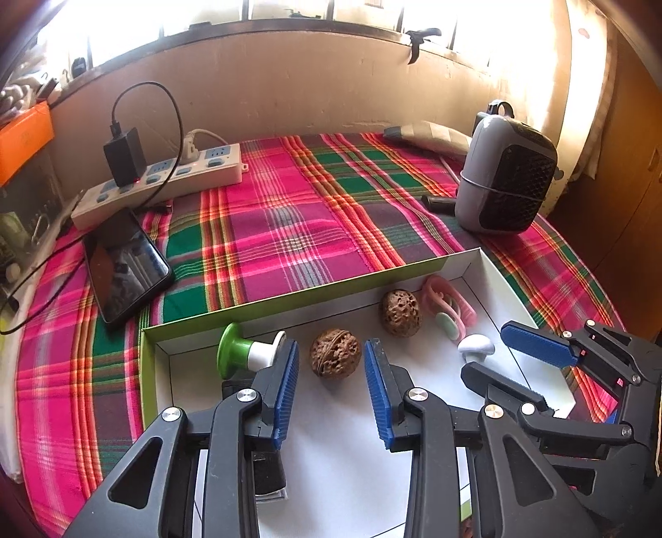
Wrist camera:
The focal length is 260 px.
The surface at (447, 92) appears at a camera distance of 15.9 in.
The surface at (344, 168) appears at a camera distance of 12.3 in.
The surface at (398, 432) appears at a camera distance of 2.6 in.
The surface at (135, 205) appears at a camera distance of 9.1 in.
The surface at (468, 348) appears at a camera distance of 5.6 in.
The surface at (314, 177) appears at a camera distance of 11.4 in.
